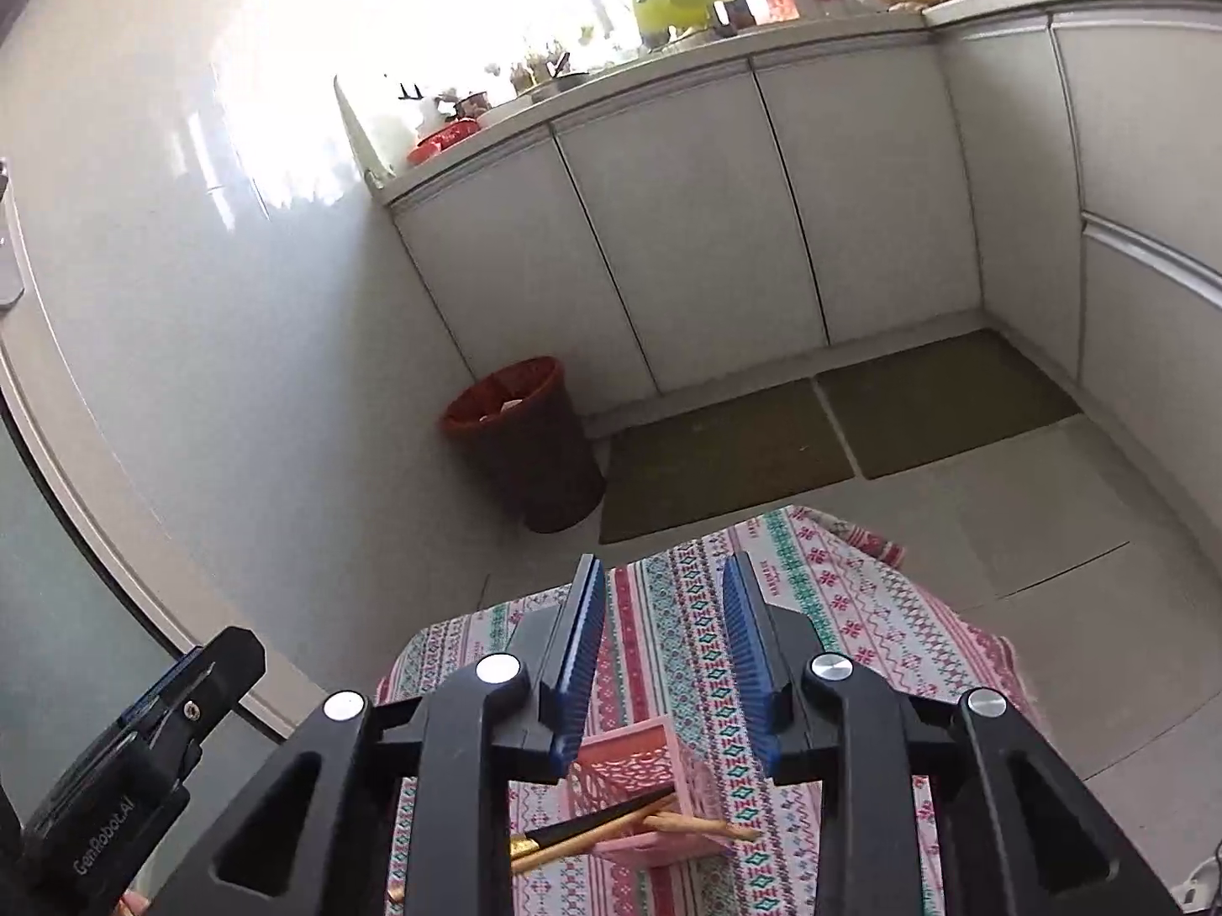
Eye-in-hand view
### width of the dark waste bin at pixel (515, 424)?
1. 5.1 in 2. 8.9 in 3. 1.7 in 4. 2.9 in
2. 8.9 in

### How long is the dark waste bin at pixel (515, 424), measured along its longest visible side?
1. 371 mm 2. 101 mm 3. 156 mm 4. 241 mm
1. 371 mm

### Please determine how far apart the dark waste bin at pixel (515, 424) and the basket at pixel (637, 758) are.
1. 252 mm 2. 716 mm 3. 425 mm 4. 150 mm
2. 716 mm

